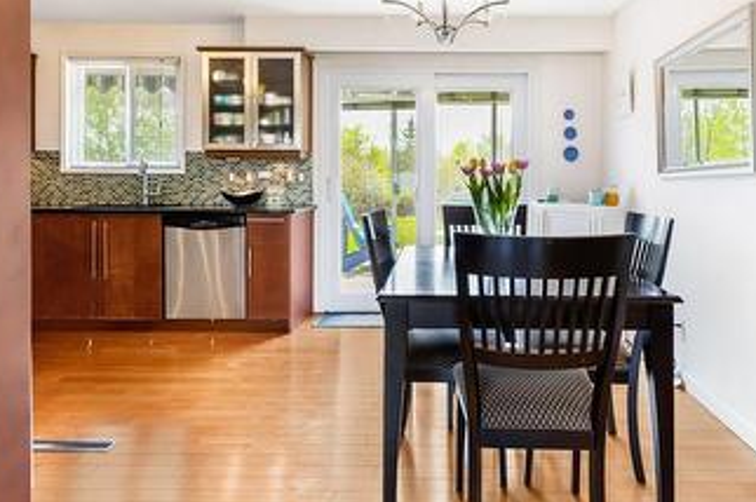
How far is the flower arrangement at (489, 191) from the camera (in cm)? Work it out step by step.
Edge pixels: (493, 160), (493, 234)
Physical size ≈ 31.8 cm
Size in the image = 234 − 160 = 74 px
Focal length ≈ 620 px
Depth = focal length × physical size / size in the image = 620 × 31.8 / 74 = 266.4 cm
